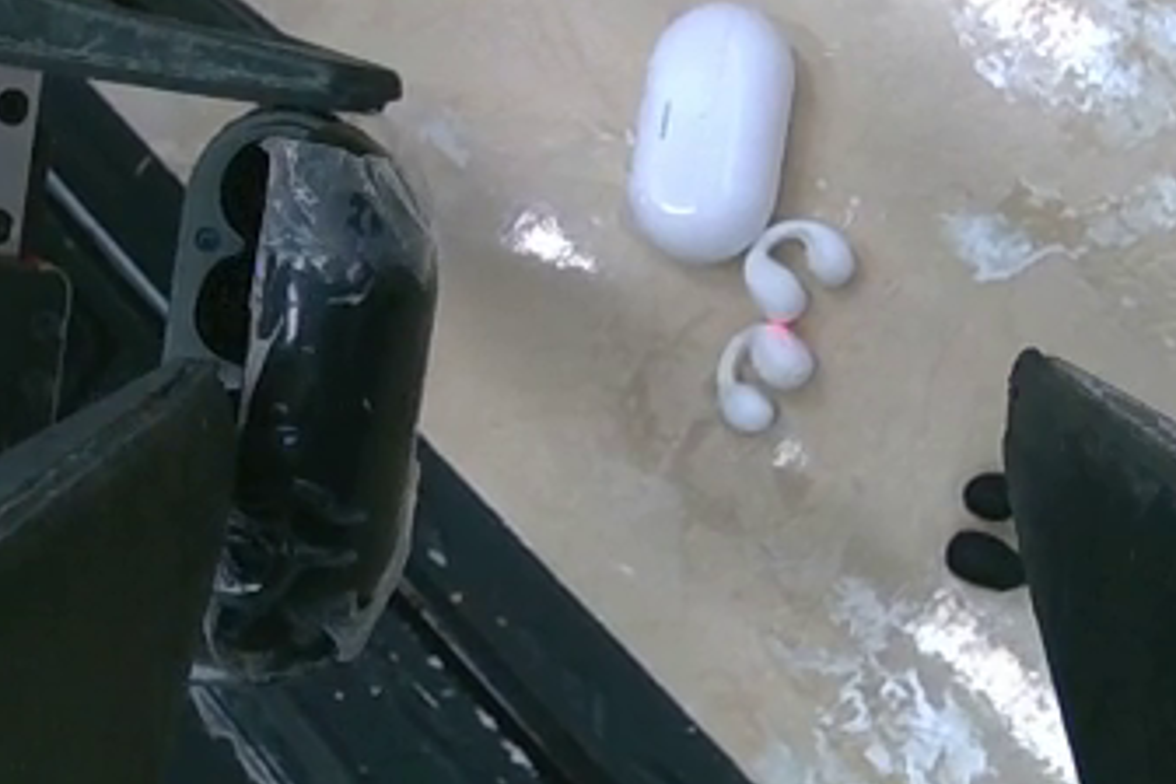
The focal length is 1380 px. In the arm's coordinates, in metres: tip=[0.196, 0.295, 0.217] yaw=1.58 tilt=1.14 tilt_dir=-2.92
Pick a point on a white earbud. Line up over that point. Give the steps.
White earbud: pixel (775, 348)
Spot straight below the gripper: (974, 460)
Error right in the image ≈ -0.045 m
Error up in the image ≈ 0.027 m
Image right, in the arm's axes = (cos(yaw), sin(yaw)) = (cos(1.58), sin(1.58)) = (-0.009, 1.000)
Image up, in the arm's axes = (-sin(yaw), cos(yaw)) = (-1.000, -0.009)
Move = error right * image right + error up * image up = -0.045 * (-0.009, 1.000) + 0.027 * (-1.000, -0.009) = (-0.027, -0.045) m
Goal = tip + move = (0.196, 0.295) + (-0.027, -0.045) = (0.169, 0.250) m
Distance to move = sqrt((-0.027)^2 + (-0.045)^2) = 0.052 m
Lined up to begin with (within 0.02 m)? 0.052 >= 0.02, so no
